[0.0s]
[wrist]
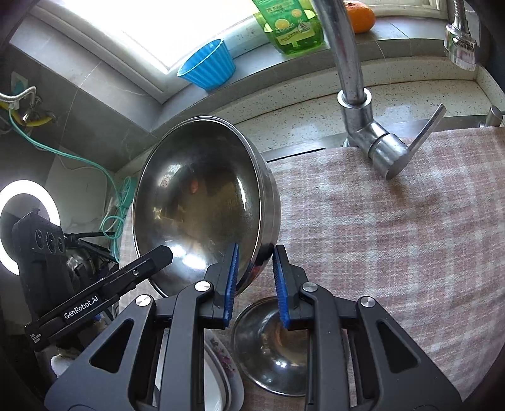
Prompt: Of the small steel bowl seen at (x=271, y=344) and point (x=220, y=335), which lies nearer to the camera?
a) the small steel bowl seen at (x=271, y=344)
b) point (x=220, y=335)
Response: a

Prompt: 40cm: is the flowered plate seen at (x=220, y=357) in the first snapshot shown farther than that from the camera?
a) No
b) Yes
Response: a

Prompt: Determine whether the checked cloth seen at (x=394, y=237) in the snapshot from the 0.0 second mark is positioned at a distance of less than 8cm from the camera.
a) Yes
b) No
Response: b

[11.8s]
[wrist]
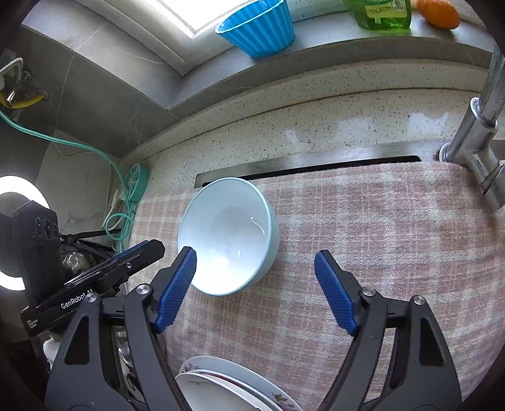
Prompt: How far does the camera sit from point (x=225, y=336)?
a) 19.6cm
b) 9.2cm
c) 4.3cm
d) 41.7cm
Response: a

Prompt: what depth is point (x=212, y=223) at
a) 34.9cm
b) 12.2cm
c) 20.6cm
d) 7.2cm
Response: c

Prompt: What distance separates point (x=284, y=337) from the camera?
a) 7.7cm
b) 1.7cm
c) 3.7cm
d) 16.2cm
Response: d

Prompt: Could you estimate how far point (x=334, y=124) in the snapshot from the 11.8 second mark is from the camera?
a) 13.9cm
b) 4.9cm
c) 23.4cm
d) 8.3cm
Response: c

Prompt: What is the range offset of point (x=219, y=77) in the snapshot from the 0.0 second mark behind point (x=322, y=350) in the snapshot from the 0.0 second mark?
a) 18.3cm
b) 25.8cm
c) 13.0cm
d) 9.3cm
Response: b

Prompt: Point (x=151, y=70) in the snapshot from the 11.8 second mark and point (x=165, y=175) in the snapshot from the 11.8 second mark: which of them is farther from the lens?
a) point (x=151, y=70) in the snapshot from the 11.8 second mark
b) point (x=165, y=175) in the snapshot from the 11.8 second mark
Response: b

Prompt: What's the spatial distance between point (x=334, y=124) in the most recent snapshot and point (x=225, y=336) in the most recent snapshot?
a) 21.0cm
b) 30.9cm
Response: b

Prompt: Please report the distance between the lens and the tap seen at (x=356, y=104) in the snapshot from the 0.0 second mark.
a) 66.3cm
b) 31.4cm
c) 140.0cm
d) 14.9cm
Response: d

